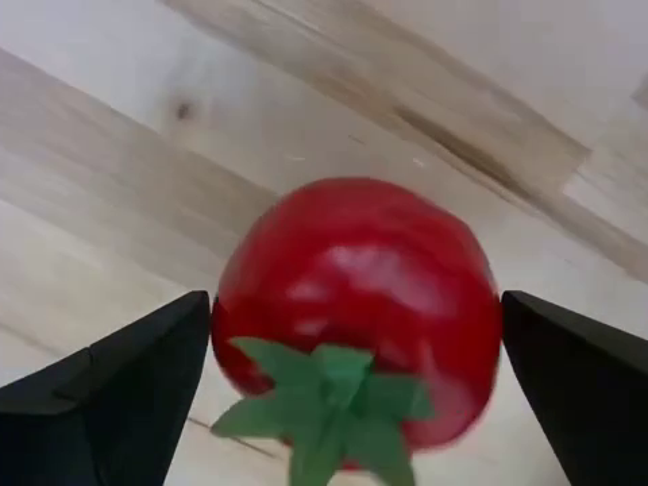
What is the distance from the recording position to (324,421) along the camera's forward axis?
0.264 ft

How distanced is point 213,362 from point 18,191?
0.280 ft

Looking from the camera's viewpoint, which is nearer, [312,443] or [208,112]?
[312,443]

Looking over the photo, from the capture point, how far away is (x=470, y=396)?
90 millimetres

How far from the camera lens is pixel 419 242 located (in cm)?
8.8

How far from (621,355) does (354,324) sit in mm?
45

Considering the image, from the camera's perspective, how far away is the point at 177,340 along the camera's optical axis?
0.286 ft

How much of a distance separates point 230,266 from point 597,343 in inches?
3.00

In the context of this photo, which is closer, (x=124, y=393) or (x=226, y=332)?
(x=124, y=393)

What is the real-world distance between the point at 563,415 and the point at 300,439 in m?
0.05

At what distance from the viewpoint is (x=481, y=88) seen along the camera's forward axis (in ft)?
0.40

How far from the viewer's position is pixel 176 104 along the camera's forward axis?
0.13 meters

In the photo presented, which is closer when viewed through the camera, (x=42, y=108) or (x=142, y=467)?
(x=142, y=467)

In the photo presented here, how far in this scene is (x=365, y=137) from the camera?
12.8 centimetres

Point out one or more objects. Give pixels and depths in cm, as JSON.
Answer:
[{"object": "red tomato", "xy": [354, 304], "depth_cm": 8.4}]

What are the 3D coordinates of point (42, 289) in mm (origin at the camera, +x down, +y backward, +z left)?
(16, -151, 97)

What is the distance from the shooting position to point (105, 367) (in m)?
0.07

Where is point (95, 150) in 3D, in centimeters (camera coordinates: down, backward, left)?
(-2.8, -13.3, 6.9)
